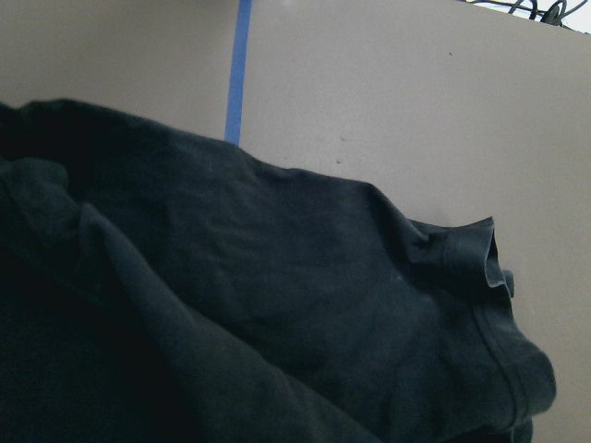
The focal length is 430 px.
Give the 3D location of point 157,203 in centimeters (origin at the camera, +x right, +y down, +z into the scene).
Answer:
(-7.4, -0.9, 22.7)

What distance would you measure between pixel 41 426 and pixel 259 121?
20.7 cm

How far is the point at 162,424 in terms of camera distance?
0.516 ft

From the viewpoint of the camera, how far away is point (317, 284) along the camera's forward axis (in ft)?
0.770

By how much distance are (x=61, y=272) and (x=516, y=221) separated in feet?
0.954

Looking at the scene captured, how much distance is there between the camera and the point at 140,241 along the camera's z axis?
8.56 inches

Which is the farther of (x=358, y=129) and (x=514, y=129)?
(x=514, y=129)

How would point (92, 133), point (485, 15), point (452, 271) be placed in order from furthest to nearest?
point (485, 15)
point (452, 271)
point (92, 133)

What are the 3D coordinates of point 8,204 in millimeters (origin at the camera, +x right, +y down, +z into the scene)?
(-120, -7, 177)

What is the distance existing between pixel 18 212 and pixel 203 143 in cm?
10.5

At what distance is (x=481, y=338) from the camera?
23.8 cm

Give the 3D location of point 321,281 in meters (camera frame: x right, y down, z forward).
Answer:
(0.014, 0.034, 0.236)

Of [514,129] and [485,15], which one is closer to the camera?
[514,129]

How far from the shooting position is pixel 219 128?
0.914 ft

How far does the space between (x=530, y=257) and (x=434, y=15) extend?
0.242 meters

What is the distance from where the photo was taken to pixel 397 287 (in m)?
0.249

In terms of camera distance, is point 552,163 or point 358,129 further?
point 552,163

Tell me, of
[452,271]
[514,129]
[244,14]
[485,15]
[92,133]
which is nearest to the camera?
[92,133]

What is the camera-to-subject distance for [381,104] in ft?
1.074

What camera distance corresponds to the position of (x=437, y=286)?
25.5 cm

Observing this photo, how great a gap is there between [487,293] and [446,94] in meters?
0.178

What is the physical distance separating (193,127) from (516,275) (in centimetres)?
23.6

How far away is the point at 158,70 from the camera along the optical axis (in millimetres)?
287
